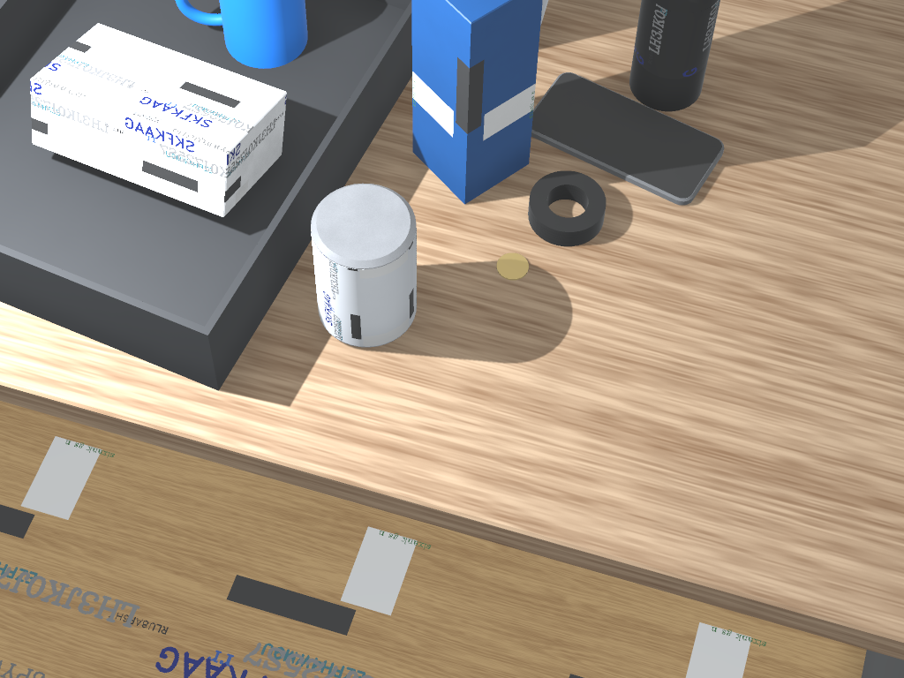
the phone near (626,138)–the can near (365,264) distance: 30 centimeters
further back: the phone near (626,138) or the can near (365,264): The phone
measured depth of the point at (372,144): 138 centimeters
the box near (158,118) depth from viewpoint: 129 centimeters
distance camera to the coin near (512,266): 132 centimeters
further back: the point at (895,38) or the point at (313,538): The point at (313,538)
more remote of the point at (24,531) and the point at (335,35): The point at (24,531)
d(the box near (158,118), the coin near (512,266)): 29 centimeters
